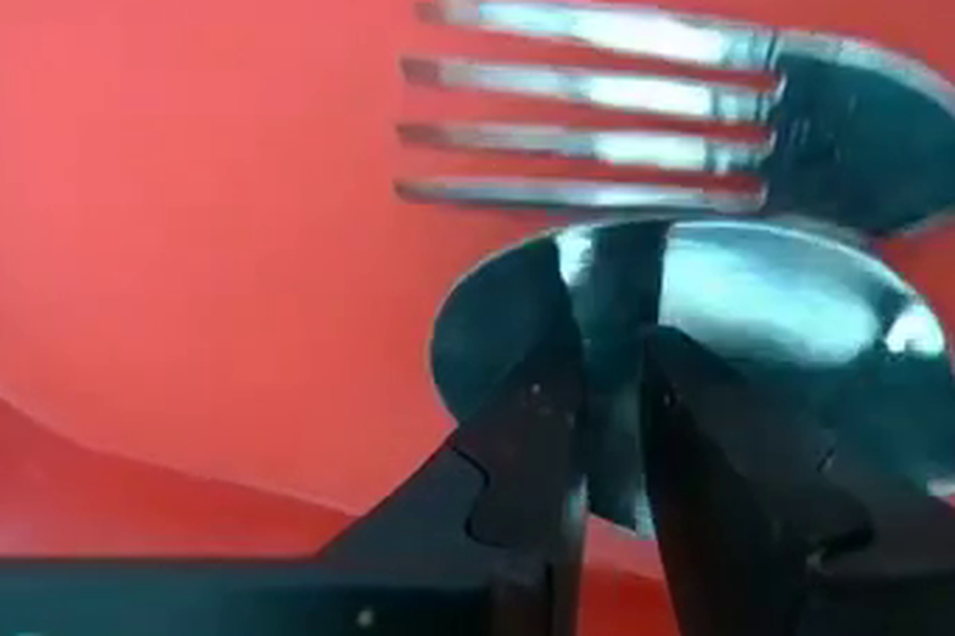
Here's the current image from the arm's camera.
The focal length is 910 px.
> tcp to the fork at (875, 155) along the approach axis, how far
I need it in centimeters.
1.1 cm
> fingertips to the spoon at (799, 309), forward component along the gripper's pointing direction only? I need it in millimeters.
8 mm
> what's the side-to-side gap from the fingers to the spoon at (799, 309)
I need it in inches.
0.9 in to the right
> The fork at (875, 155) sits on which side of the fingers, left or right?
Right
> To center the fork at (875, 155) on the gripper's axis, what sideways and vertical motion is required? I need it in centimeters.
3.2 cm to the right, then 2.5 cm up
